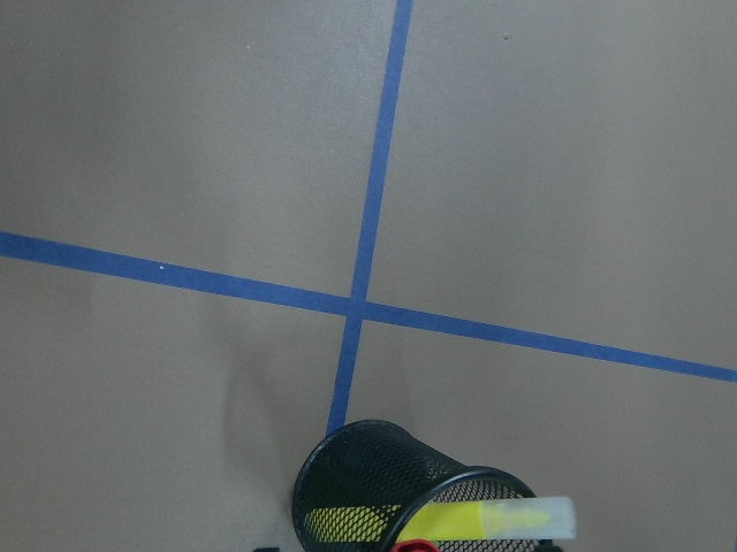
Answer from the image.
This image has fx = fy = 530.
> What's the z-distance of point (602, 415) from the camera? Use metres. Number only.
0.38
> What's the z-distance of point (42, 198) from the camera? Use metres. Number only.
0.23
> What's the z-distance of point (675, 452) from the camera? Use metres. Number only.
0.41
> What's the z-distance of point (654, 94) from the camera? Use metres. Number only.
0.40
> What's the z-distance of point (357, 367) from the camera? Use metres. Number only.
0.29
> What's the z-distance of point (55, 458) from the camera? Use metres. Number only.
0.23
